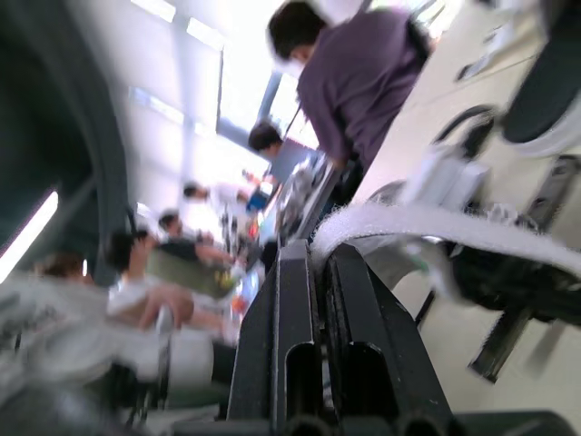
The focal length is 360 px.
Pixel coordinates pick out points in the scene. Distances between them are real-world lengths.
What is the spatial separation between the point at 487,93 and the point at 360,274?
1.392 feet

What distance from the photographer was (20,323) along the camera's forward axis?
0.886 feet

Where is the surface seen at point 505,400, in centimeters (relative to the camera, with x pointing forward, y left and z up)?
(20.9, -12.8, -10.9)

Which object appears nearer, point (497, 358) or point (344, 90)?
point (497, 358)

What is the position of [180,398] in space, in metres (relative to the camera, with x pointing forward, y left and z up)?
(0.294, 0.093, -0.150)

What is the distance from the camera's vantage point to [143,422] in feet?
0.869

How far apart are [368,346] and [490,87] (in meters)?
0.442

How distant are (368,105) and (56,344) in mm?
960

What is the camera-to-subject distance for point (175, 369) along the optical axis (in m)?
0.302

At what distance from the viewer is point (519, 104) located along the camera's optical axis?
300mm

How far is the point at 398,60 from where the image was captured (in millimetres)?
993

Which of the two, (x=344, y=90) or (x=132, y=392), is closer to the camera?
(x=132, y=392)

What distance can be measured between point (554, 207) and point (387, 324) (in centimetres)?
16.4

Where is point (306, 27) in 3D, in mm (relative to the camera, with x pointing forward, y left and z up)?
(1133, -47, 615)

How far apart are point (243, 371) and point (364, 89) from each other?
1060 mm

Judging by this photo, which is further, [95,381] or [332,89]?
[332,89]

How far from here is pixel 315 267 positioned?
3.29 inches

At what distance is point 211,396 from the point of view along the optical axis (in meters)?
0.305

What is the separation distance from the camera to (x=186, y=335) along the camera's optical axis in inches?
13.49

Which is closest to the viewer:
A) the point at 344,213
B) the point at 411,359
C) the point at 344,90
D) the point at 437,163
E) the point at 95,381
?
the point at 411,359

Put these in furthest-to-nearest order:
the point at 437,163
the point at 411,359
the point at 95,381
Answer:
the point at 95,381 > the point at 437,163 > the point at 411,359

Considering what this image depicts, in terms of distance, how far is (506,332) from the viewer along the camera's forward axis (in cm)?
15.9

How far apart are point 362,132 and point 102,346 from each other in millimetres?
935
